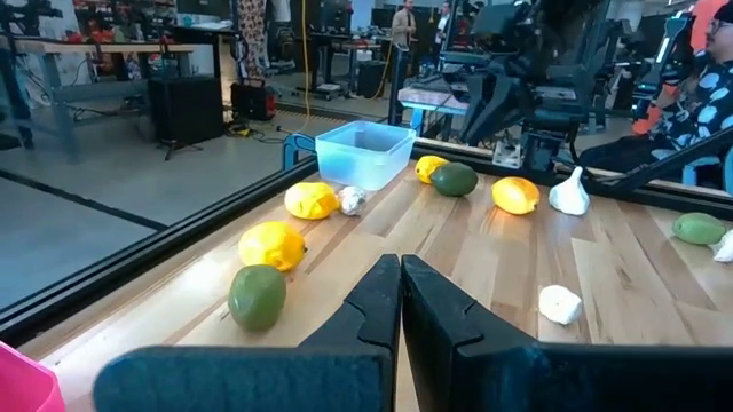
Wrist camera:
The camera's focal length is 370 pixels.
How far should the end effector advance along its axis to be level with the pink basket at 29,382 (cm)? Just the number. Answer: 4.4
How far should the end effector advance along its axis to be level with the yellow lemon at 270,244 (cm)? Just the number. Answer: 22.4
Is moving up or moving down in the wrist cam view what aims the gripper at the pink basket? Answer: down
The gripper must shift which way to line up with the pink basket, left or right? Answer: left
Could you work out how far sideways the hand needs to shift to line up with the yellow lemon at 270,244 (cm)? Just the number. Positive means right. Answer: -10.4
